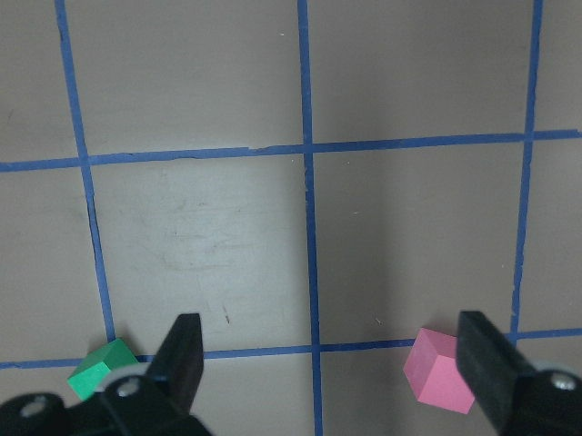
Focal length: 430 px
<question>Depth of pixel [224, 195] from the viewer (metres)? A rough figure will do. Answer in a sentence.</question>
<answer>Along the camera's viewing axis, pixel [224, 195] is 0.47 metres out.</answer>
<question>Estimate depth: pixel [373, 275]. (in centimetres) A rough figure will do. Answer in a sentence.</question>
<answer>Pixel [373, 275] has a depth from the camera of 49 centimetres.</answer>
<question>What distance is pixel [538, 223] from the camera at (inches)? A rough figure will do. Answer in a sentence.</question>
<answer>Looking through the camera, pixel [538, 223] is about 19 inches away.</answer>
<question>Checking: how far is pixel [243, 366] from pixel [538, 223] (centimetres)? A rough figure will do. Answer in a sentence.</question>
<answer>The vector from pixel [243, 366] to pixel [538, 223] has a length of 38 centimetres.</answer>
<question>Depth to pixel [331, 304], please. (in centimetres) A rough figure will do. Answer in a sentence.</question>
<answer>The distance from the camera to pixel [331, 304] is 50 centimetres.</answer>
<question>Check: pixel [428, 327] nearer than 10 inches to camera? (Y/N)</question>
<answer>N</answer>
